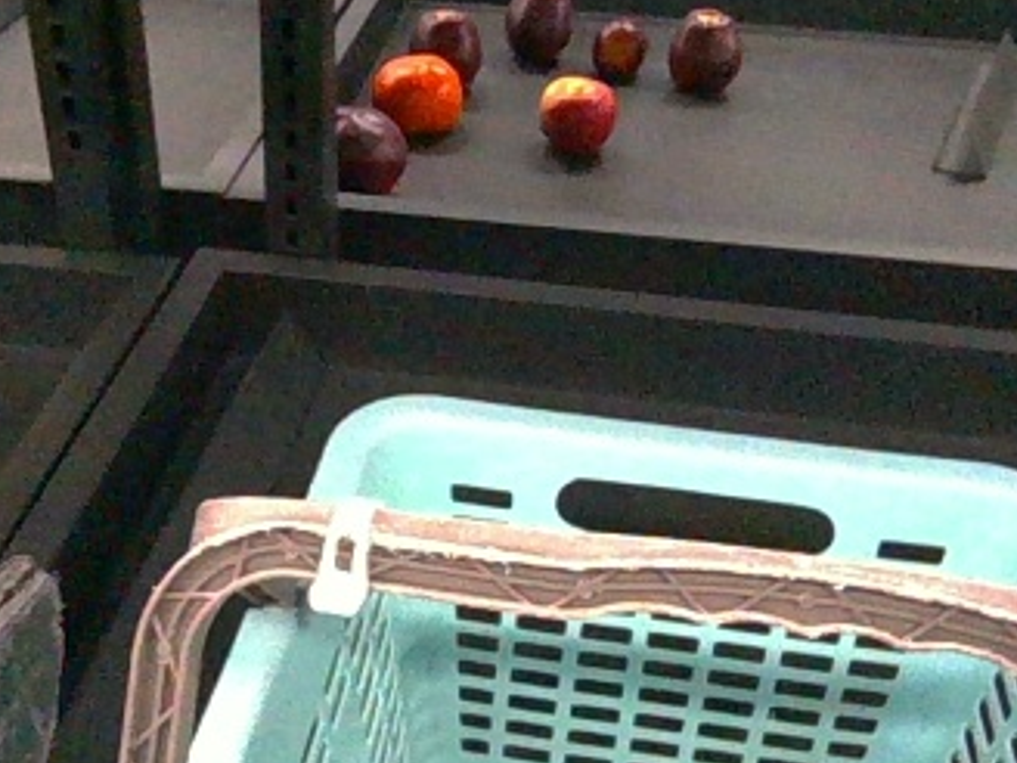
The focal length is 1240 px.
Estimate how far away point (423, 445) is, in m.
0.494
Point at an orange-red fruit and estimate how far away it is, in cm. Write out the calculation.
Position in the image: (581, 107)
Edges: (578, 75), (578, 156)
Apparent span = 156 − 75 = 81 px
Real span ≈ 8.2 cm
Distance = focal length × real span / apparent span = 1240 × 8.2 / 81 = 125.5 cm
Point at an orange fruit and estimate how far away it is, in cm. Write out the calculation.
Position in the image: (417, 88)
Edges: (373, 96), (463, 96)
Apparent span = 463 − 373 = 90 px
Real span ≈ 9.0 cm
Distance = focal length × real span / apparent span = 1240 × 9.0 / 90 = 124.0 cm
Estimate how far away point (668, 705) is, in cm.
52.9
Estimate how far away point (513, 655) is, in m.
0.516
